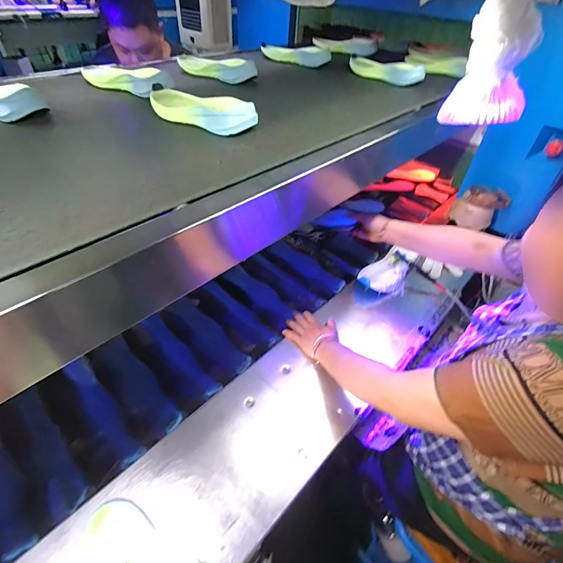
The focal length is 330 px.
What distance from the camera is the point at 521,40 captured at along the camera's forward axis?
1.229ft

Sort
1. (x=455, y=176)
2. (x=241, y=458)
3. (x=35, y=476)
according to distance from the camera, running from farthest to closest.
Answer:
(x=455, y=176), (x=35, y=476), (x=241, y=458)

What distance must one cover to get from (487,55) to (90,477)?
1023 millimetres

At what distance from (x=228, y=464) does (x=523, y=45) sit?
736 mm

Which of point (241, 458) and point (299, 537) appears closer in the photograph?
point (241, 458)

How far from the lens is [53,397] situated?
0.65m

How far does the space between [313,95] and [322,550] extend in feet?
4.36

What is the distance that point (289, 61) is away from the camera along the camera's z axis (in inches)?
40.83

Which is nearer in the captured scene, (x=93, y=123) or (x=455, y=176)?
(x=93, y=123)

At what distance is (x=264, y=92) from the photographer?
0.81m

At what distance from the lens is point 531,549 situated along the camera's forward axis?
52.8cm

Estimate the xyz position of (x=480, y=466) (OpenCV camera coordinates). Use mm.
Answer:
(295, 274, 484)

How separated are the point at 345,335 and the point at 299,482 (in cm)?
33.9

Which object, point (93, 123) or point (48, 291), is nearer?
point (48, 291)

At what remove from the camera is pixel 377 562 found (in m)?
0.94

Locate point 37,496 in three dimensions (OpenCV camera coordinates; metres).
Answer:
(-0.492, 0.434, 0.659)

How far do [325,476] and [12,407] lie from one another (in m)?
0.94

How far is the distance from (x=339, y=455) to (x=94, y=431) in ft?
2.58

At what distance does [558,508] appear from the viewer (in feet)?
1.38

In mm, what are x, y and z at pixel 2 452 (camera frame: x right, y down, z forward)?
(-518, 316, 606)

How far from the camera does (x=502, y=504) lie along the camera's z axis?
49.9 cm

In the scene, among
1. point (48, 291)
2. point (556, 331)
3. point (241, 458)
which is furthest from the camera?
point (241, 458)

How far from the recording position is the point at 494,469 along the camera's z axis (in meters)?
0.46
